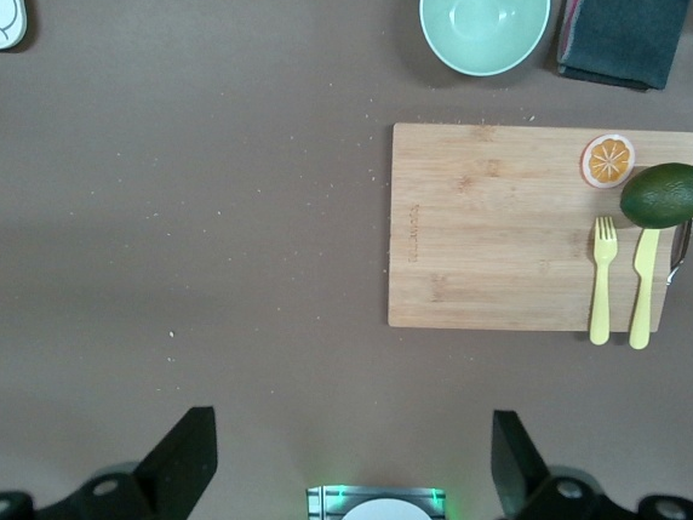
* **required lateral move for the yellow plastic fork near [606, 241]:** Right.
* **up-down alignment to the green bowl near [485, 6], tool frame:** 0.27 m up.
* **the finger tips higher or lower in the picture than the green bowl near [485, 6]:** Lower.
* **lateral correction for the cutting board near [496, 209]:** Right.
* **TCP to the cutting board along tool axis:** 0.37 m.
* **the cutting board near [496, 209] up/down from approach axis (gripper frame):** 0.06 m up.
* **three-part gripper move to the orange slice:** 0.25 m to the right, then 0.12 m up, then 0.35 m forward.
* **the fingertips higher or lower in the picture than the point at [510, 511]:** Higher.
